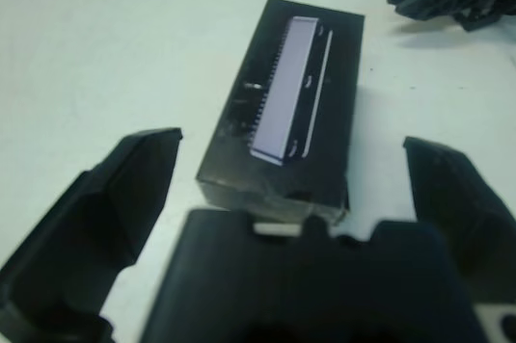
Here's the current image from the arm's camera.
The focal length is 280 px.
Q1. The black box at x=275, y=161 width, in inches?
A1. 2.2 inches

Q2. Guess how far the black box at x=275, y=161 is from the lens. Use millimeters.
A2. 115 millimeters

